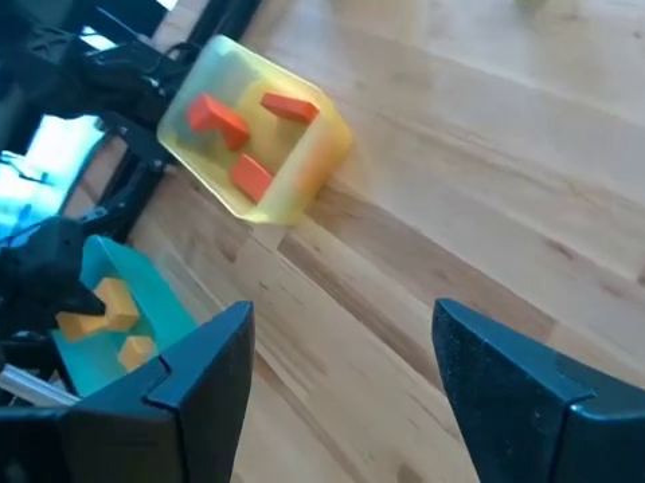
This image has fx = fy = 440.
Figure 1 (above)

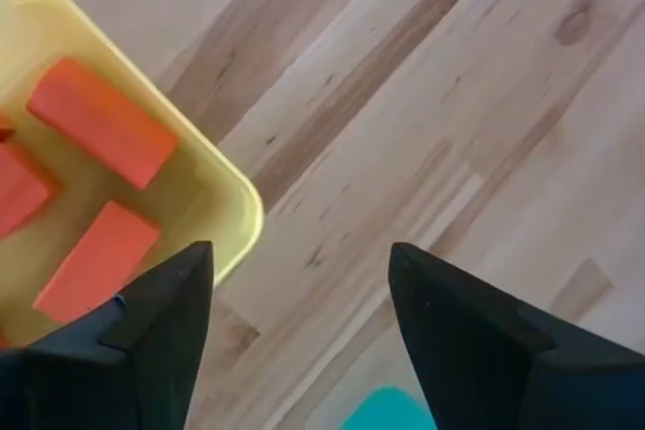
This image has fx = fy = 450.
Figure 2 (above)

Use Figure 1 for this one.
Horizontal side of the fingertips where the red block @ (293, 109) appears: left
